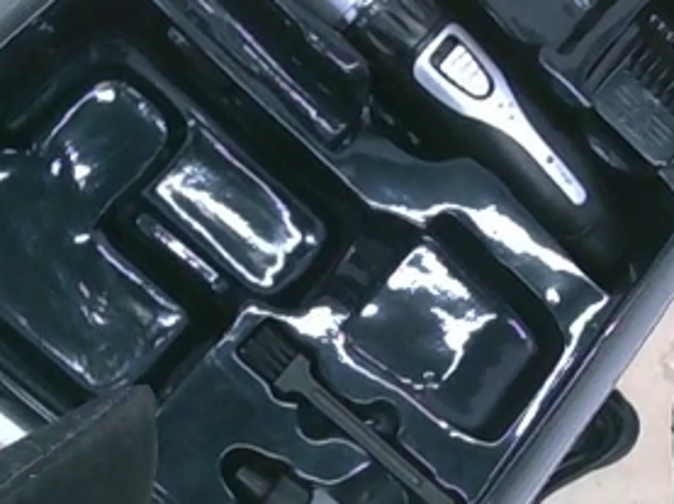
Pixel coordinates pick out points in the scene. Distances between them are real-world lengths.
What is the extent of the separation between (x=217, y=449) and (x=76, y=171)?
0.102 m

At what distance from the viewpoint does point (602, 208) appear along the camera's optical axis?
12.72 inches

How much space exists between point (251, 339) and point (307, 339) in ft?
0.055

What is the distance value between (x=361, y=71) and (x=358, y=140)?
0.022m

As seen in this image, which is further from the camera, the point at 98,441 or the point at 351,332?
the point at 351,332

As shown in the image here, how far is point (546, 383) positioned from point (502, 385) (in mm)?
14

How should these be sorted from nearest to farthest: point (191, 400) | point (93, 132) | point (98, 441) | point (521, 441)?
point (98, 441) < point (191, 400) < point (521, 441) < point (93, 132)

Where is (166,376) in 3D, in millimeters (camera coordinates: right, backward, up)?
(-52, -304, -39)

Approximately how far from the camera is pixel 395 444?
288 millimetres

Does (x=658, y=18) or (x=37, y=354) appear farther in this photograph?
(x=658, y=18)

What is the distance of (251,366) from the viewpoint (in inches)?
11.03

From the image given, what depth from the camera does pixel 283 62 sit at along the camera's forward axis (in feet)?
0.977

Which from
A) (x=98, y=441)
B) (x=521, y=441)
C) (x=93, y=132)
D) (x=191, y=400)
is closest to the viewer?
(x=98, y=441)

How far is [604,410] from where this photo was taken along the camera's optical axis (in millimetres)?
341

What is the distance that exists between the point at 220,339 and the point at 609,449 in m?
0.152

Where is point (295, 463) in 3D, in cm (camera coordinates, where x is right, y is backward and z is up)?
(-1.1, -27.9, -6.1)

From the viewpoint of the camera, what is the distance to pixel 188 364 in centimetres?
28.1

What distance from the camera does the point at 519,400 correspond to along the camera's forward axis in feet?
0.994

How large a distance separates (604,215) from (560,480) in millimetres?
96

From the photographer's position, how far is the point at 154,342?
1.029ft

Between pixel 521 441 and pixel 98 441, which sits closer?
pixel 98 441

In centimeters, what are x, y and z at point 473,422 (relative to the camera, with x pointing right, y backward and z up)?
(4.4, -30.1, -5.4)

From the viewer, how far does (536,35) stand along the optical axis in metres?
0.320
